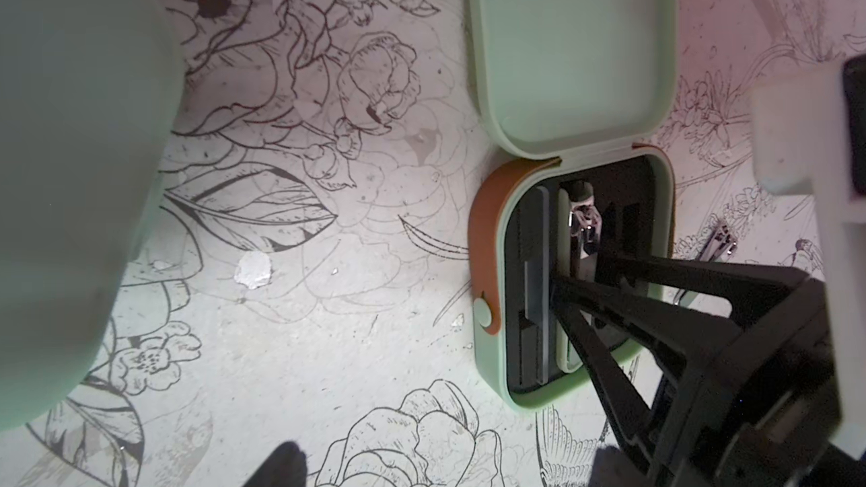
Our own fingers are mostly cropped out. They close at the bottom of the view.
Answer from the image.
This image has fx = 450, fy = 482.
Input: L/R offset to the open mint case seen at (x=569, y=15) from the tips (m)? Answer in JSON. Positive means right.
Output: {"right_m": 0.049}
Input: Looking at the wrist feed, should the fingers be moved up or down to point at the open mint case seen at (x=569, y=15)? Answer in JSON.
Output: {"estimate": "up"}
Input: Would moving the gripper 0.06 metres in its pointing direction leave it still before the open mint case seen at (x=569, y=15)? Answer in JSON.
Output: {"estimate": true}
